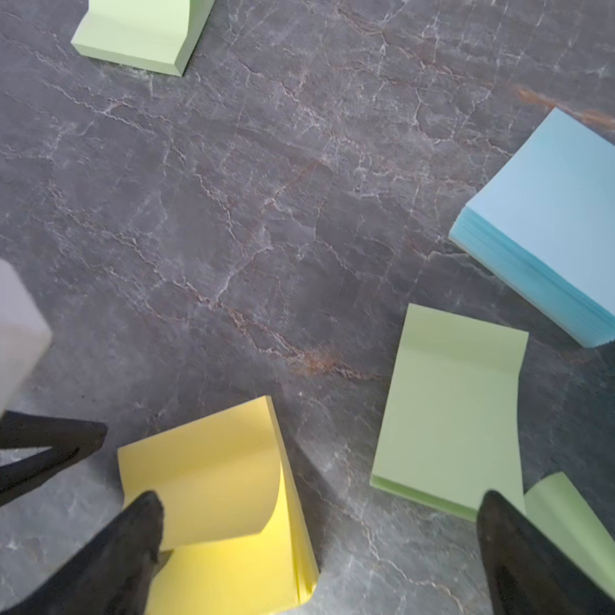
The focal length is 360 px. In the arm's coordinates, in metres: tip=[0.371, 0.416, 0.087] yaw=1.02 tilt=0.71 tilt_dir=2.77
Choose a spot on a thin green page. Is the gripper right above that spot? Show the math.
Thin green page: pixel (446, 456)
Going straight down, the gripper lands at: (340, 467)
Offset right in the image ≈ 0.043 m
Offset up in the image ≈ 0.009 m
Image right, in the arm's axes = (cos(yaw), sin(yaw)) = (cos(1.02), sin(1.02)) = (0.523, 0.852)
Image up, in the arm's axes = (-sin(yaw), cos(yaw)) = (-0.852, 0.523)
Move = offset right × image right + offset up × image up = 0.043 × (0.523, 0.852) + 0.009 × (-0.852, 0.523) = (0.015, 0.041) m
New position = tip + move = (0.371, 0.416) + (0.015, 0.041) = (0.386, 0.457) m
Distance to move = √(0.015² + 0.041²) = 0.044 m
Lined up (within 0.02 m)? 0.044 ≥ 0.02, so no
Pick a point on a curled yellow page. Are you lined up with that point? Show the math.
Curled yellow page: pixel (240, 572)
Going straight down, the gripper lands at: (340, 467)
Offset right in the image ≈ -0.042 m
Offset up in the image ≈ -0.039 m
Image right, in the arm's axes = (cos(yaw), sin(yaw)) = (cos(1.02), sin(1.02)) = (0.523, 0.852)
Image up, in the arm's axes = (-sin(yaw), cos(yaw)) = (-0.852, 0.523)
Move = offset right × image right + offset up × image up = -0.042 × (0.523, 0.852) + (-0.039) × (-0.852, 0.523) = (0.011, -0.056) m
New position = tip + move = (0.371, 0.416) + (0.011, -0.056) = (0.382, 0.360) m
Distance to move = √(0.011² + (-0.056)²) = 0.057 m
Lined up (within 0.02 m)? 0.057 ≥ 0.02, so no
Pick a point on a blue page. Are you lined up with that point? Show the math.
Blue page: pixel (574, 201)
Going straight down, the gripper lands at: (340, 467)
Offset right in the image ≈ 0.108 m
Offset up in the image ≈ 0.110 m
Image right, in the arm's axes = (cos(yaw), sin(yaw)) = (cos(1.02), sin(1.02)) = (0.523, 0.852)
Image up, in the arm's axes = (-sin(yaw), cos(yaw)) = (-0.852, 0.523)
Move = offset right × image right + offset up × image up = 0.108 × (0.523, 0.852) + 0.110 × (-0.852, 0.523) = (-0.037, 0.150) m
New position = tip + move = (0.371, 0.416) + (-0.037, 0.150) = (0.334, 0.566) m
Distance to move = √((-0.037)² + 0.150²) = 0.154 m
Lined up (within 0.02 m)? 0.154 ≥ 0.02, so no
